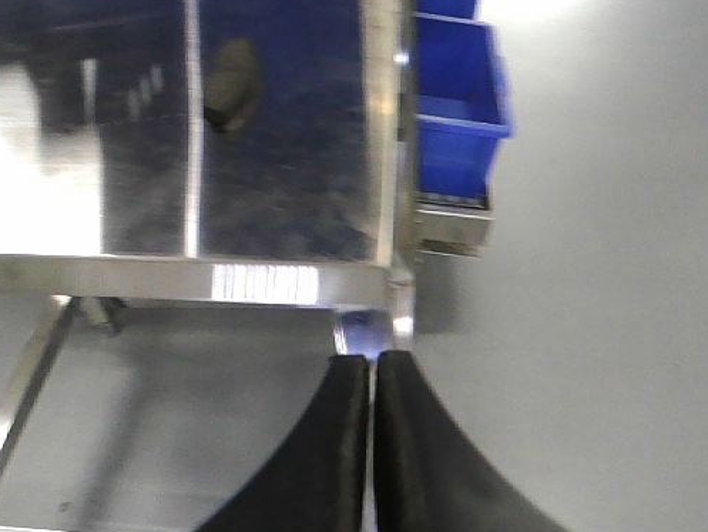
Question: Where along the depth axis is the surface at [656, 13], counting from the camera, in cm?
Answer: 202.2 centimetres

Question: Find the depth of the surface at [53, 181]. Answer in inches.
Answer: 19.4 inches

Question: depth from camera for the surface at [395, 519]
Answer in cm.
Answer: 8.9 centimetres

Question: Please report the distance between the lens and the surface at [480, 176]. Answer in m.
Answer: 1.257 metres

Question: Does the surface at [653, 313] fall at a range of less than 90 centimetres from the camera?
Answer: No

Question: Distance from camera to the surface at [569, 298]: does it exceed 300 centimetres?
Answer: No

